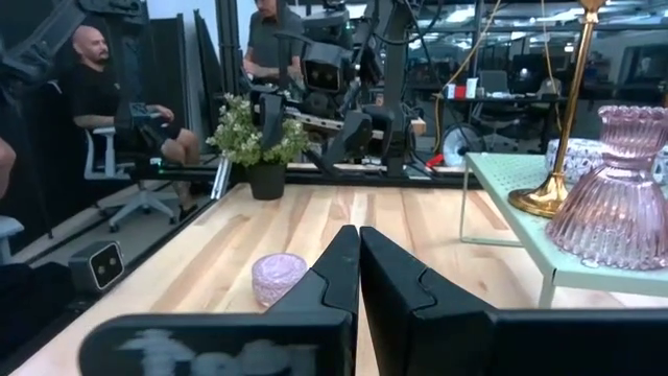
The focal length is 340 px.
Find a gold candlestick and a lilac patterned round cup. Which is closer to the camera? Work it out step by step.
Gold candlestick: at (539, 202), depth ≈ 28.2 cm
Lilac patterned round cup: at (279, 269), depth ≈ 37.4 cm
Depths: 28.2 < 37.4
Closer: gold candlestick
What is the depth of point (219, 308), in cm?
37.2
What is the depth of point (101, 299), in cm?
38.7
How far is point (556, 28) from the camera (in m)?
4.02
